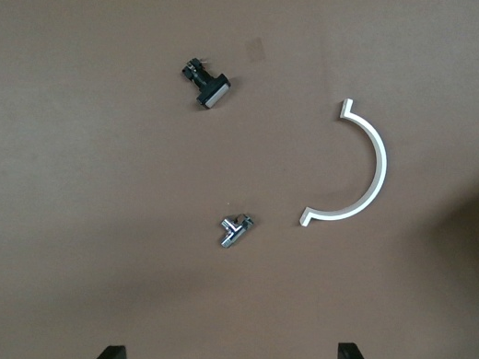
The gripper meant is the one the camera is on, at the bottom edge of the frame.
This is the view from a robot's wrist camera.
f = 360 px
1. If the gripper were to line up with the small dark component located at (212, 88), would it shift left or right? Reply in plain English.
It's left for the small dark component located at (212, 88).
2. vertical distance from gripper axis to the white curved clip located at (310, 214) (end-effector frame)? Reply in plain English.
35 millimetres up in the wrist view.
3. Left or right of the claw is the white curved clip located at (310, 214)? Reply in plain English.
Should be right.
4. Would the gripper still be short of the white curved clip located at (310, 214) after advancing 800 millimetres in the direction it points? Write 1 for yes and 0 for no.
0
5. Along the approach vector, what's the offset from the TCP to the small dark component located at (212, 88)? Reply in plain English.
336 millimetres ahead.
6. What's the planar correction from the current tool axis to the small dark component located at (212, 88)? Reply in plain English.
The alignment correction needed for the small dark component located at (212, 88) in the gripper's own frame is 51 millimetres left and 208 millimetres up.
